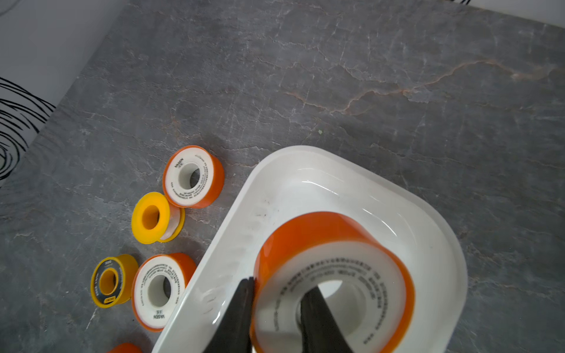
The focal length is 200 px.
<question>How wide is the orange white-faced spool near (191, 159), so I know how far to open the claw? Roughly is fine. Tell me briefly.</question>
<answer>Side to side, the width of the orange white-faced spool near (191, 159) is about 8 cm.</answer>
